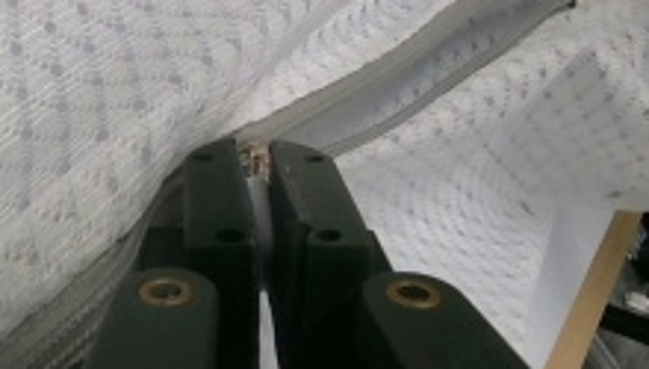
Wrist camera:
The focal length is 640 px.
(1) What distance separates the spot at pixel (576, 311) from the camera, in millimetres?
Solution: 234 mm
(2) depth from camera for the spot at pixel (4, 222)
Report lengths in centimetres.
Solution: 9.3 cm
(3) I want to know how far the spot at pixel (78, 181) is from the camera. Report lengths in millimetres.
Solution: 101 mm
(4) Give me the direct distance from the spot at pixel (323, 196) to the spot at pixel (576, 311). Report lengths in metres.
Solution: 0.169 m
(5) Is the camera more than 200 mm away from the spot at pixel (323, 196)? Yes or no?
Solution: No
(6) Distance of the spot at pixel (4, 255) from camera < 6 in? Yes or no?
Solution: Yes
